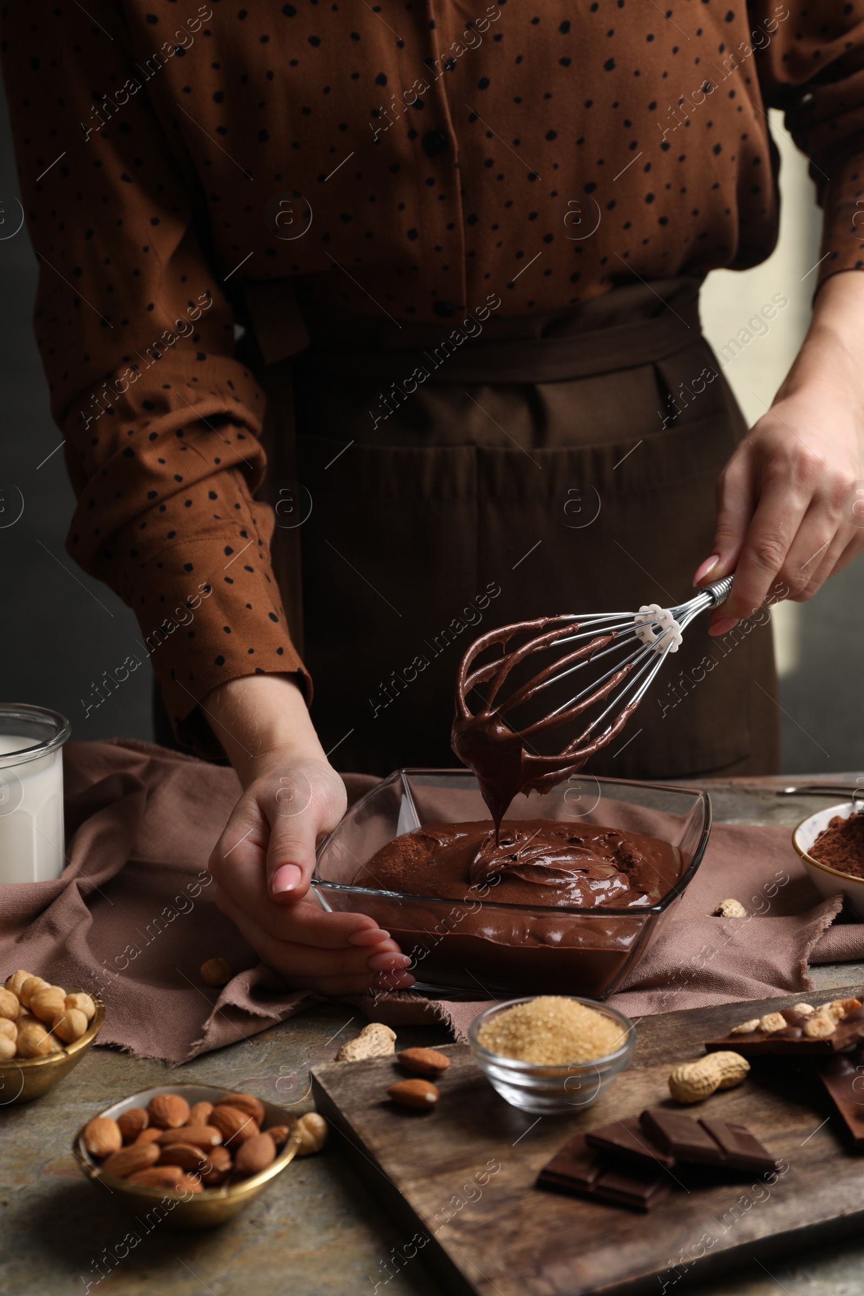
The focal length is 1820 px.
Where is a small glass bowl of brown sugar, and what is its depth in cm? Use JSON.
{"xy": [551, 1050], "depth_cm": 82.5}
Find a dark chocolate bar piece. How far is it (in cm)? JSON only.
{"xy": [602, 1178], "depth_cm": 77.7}
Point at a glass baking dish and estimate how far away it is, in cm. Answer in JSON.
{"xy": [511, 930], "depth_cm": 93.6}
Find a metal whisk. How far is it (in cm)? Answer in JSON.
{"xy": [585, 648], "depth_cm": 99.9}
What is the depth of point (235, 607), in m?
1.090
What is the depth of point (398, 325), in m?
1.266
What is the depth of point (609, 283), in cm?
127.6
